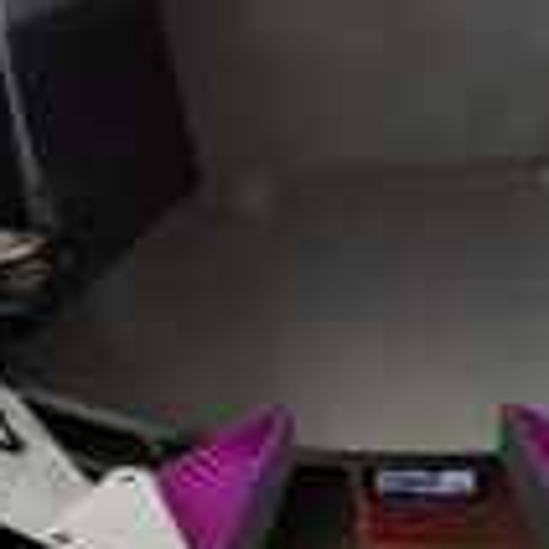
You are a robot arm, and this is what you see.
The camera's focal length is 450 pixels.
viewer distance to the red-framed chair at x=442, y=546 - 41cm
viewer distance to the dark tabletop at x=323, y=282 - 52cm
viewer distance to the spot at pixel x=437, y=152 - 76cm
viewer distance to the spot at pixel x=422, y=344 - 39cm
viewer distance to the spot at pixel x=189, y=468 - 12cm
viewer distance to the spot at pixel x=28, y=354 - 55cm
